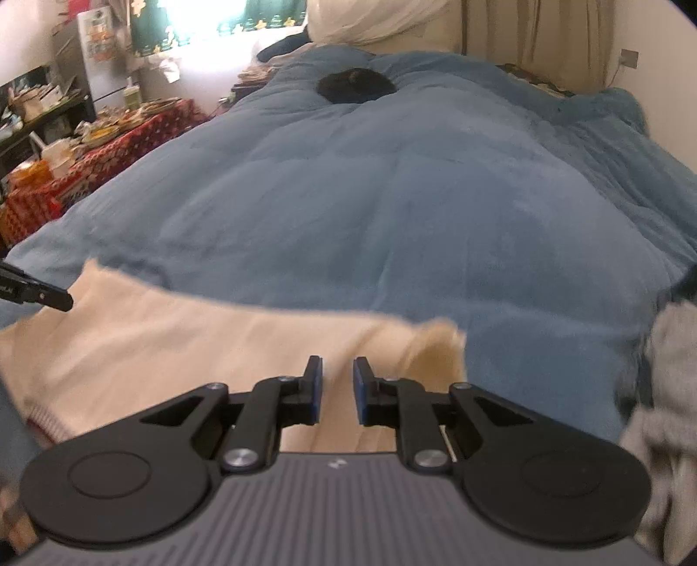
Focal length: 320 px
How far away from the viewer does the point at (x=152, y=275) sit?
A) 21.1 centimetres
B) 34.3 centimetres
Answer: B) 34.3 centimetres
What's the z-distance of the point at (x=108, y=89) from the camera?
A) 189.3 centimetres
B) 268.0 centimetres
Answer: A) 189.3 centimetres
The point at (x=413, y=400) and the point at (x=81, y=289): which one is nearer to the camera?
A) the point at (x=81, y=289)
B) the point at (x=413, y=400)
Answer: B) the point at (x=413, y=400)
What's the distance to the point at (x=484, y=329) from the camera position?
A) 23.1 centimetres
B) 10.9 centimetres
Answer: A) 23.1 centimetres
